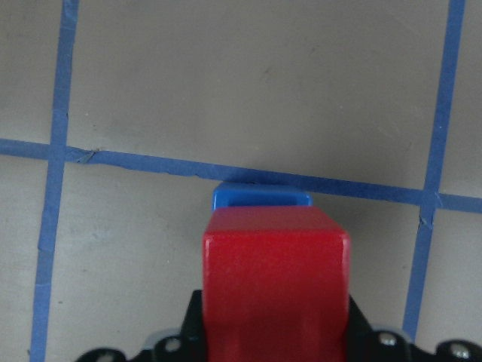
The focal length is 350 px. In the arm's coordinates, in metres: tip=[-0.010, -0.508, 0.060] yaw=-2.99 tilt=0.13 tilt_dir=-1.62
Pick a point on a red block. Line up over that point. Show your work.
Red block: pixel (275, 279)
Spot straight below the gripper: (268, 307)
Error right in the picture: about -0.001 m
Error up in the picture: about 0.024 m
Picture right, in the arm's axes = (cos(yaw), sin(yaw)) = (cos(-2.99), sin(-2.99)) = (-0.989, -0.151)
Picture up, in the arm's axes = (-sin(yaw), cos(yaw)) = (0.151, -0.989)
Move = error right * picture right + error up * picture up = -0.001 * (-0.989, -0.151) + 0.024 * (0.151, -0.989) = (0.005, -0.024) m
New position = tip + move = (-0.010, -0.508) + (0.005, -0.024) = (-0.005, -0.532) m
Length of the move = sqrt(0.005^2 + (-0.024)^2) = 0.025 m
Already lined up (within 0.02 m)? 0.025 >= 0.02, so no
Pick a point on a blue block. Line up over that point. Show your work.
Blue block: pixel (260, 196)
Spot straight below the gripper: (268, 307)
Error right in the picture: about -0.001 m
Error up in the picture: about 0.050 m
Picture right, in the arm's axes = (cos(yaw), sin(yaw)) = (cos(-2.99), sin(-2.99)) = (-0.989, -0.151)
Picture up, in the arm's axes = (-sin(yaw), cos(yaw)) = (0.151, -0.989)
Move = error right * picture right + error up * picture up = -0.001 * (-0.989, -0.151) + 0.050 * (0.151, -0.989) = (0.009, -0.049) m
New position = tip + move = (-0.010, -0.508) + (0.009, -0.049) = (-0.001, -0.557) m
Length of the move = sqrt(0.009^2 + (-0.049)^2) = 0.050 m
Already lined up (within 0.02 m)? 0.050 >= 0.02, so no
